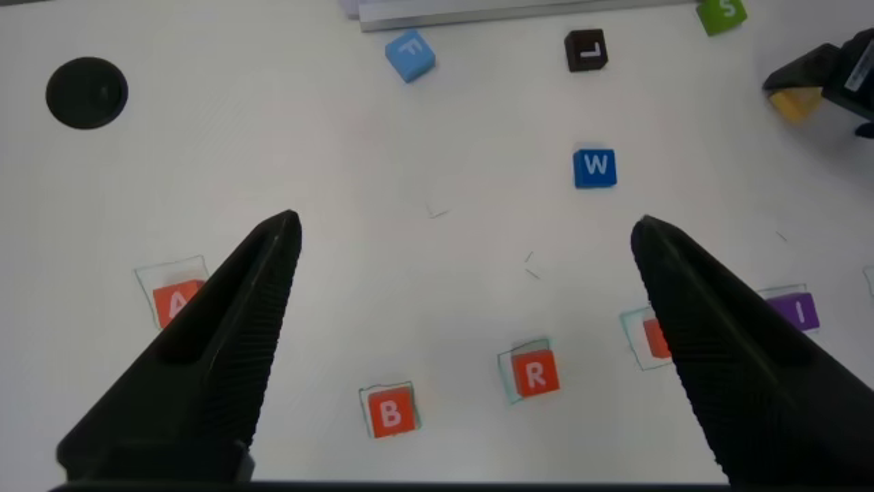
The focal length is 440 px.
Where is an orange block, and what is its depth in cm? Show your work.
Pixel: (536, 371)
Edge pixels: (531, 353), (539, 393)
Apparent span = √((539 − 531)² + (393 − 353)²) = 41 px
True span ≈ 3.0 cm
Distance = focal length × true span ÷ apparent span = 440 × 3.0 ÷ 41 = 32.2 cm
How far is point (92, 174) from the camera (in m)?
0.330
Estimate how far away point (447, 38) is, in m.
0.373
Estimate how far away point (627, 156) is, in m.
0.377
